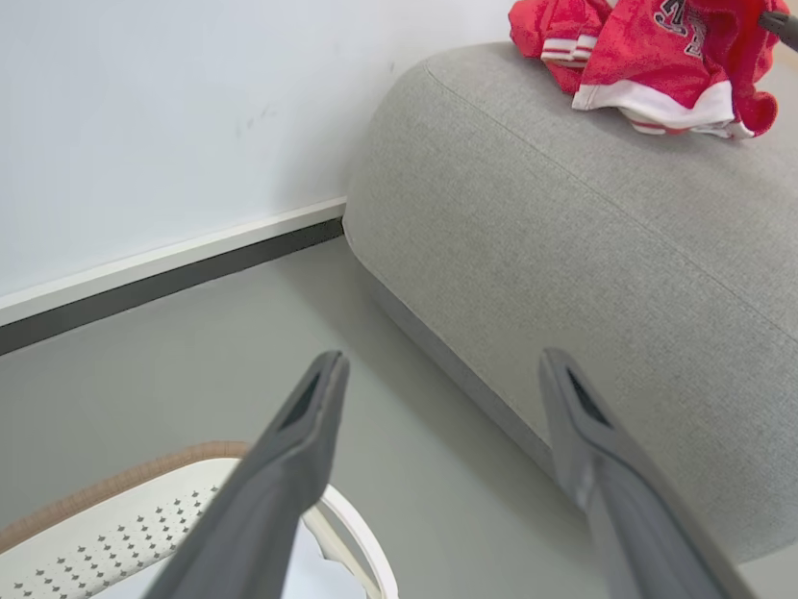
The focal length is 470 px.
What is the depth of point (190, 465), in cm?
32.0
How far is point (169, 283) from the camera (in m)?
0.57
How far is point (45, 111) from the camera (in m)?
0.37
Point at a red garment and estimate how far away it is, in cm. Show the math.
Position in the image: (672, 62)
Edges: (520, 49), (770, 49)
Apparent size = 770 - 520 = 250 px
Actual size ~ 20.2 cm
Distance = focal length * actual size / apparent size = 470 * 20.2 / 250 = 38.0 cm
